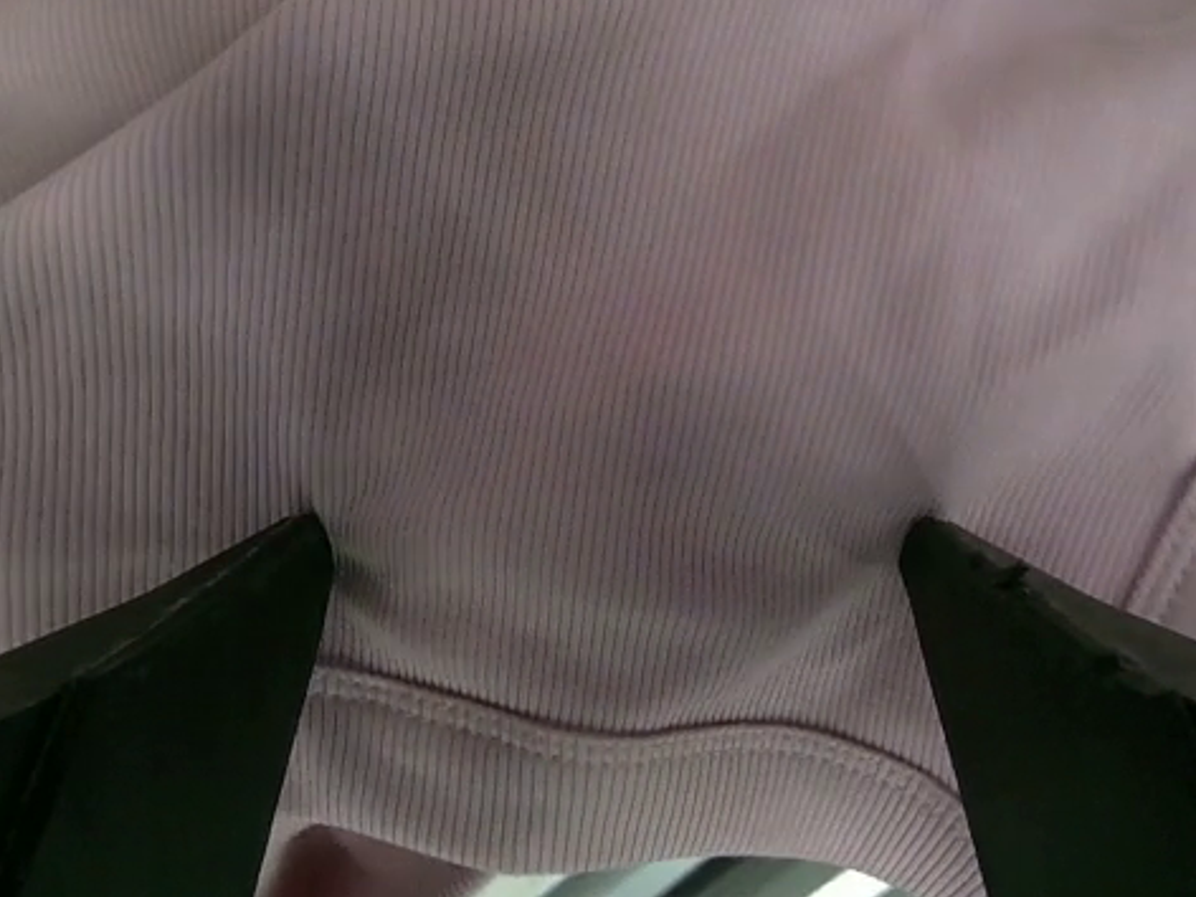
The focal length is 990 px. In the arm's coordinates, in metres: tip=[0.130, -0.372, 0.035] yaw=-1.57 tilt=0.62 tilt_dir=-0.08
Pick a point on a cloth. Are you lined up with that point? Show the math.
Cloth: at (619, 211)
Going straight down, the gripper lands at: (624, 553)
Offset right in the image: about -0.001 m
Offset up in the image: about 0.050 m
Image right, in the arm's axes = (cos(yaw), sin(yaw)) = (cos(-1.57), sin(-1.57)) = (0.001, -1.000)
Image up, in the arm's axes = (-sin(yaw), cos(yaw)) = (1.000, 0.001)
Move = offset right * image right + offset up * image up = -0.001 * (0.001, -1.000) + 0.050 * (1.000, 0.001) = (0.050, 0.001) m
New position = tip + move = (0.130, -0.372) + (0.050, 0.001) = (0.180, -0.371) m
Distance to move = sqrt(0.050^2 + 0.001^2) = 0.050 m
Lined up (within 0.02 m)? 0.050 >= 0.02, so no
